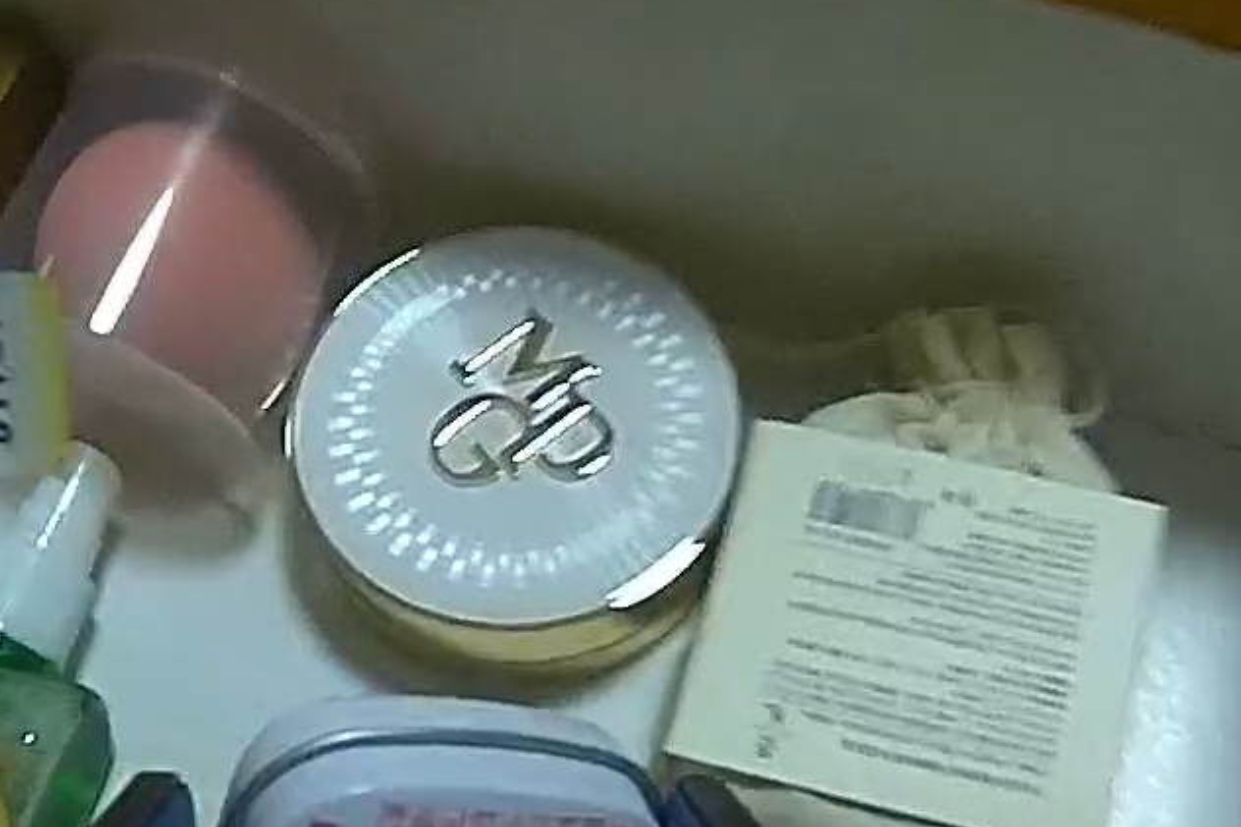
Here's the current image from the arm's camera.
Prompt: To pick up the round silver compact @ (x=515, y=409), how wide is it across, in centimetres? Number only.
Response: 7.3

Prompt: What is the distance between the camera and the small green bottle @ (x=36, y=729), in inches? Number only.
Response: 9.0

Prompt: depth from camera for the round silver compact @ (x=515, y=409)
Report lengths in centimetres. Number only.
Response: 24.2

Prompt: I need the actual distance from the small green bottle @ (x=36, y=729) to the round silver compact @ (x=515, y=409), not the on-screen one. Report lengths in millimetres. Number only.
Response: 93

